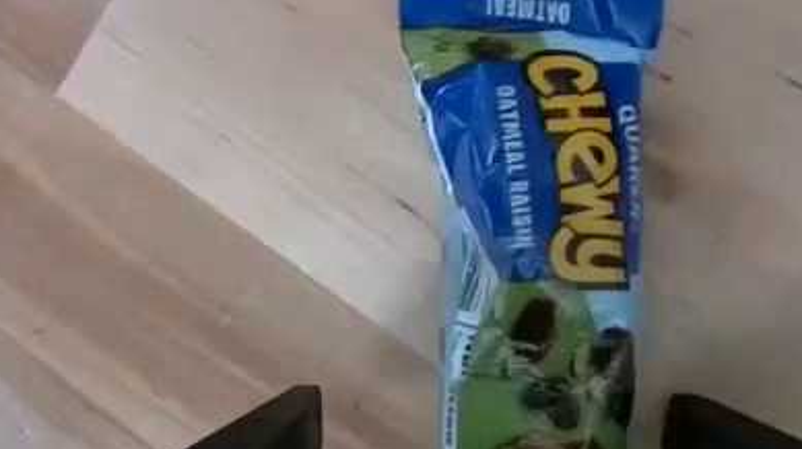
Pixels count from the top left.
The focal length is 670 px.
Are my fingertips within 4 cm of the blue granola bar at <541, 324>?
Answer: Yes
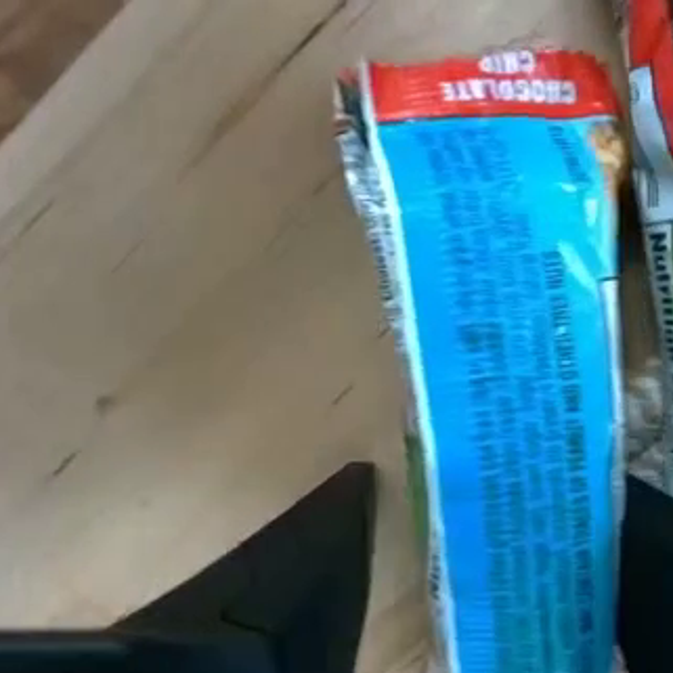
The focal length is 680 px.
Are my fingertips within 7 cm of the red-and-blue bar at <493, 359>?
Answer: Yes
